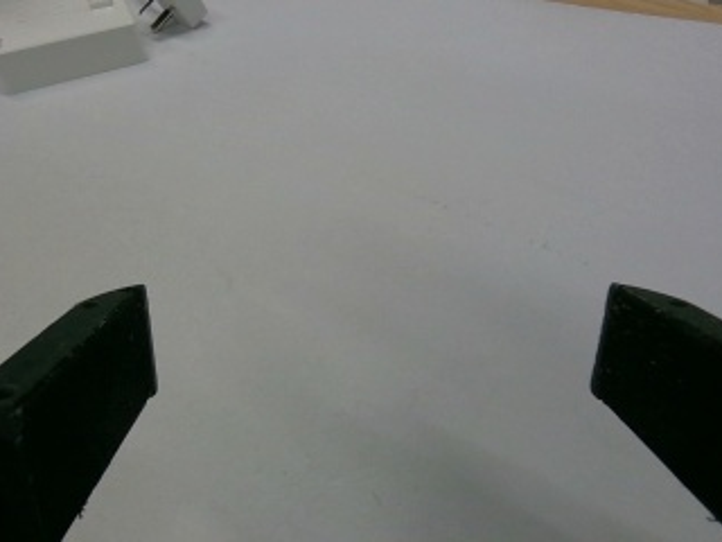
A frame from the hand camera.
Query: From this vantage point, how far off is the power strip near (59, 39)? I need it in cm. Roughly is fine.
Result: 27 cm
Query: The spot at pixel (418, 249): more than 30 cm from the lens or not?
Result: no
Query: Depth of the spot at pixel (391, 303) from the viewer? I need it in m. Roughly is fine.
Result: 0.17 m
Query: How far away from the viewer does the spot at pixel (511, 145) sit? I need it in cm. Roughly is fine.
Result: 23 cm
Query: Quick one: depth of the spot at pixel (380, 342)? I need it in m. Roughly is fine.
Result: 0.16 m
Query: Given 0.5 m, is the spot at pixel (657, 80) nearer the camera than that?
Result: yes
